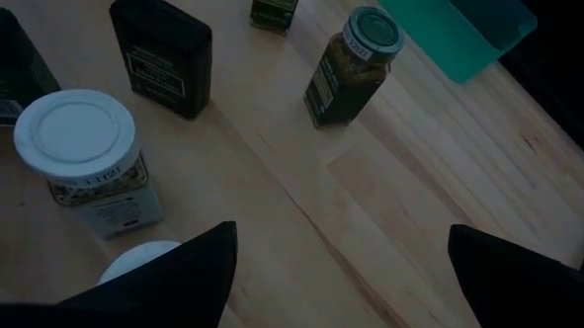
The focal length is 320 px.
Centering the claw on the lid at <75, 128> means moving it 11.8 cm to the left and 2.7 cm up.
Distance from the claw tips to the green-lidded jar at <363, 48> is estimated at 16.3 cm.
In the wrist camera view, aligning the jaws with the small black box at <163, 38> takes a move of 10.9 cm to the left and 6.9 cm up.
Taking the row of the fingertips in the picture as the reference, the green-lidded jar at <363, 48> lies above it.
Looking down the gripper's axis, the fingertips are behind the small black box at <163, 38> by 12.5 cm.
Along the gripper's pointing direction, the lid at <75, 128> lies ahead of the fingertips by 4.3 cm.
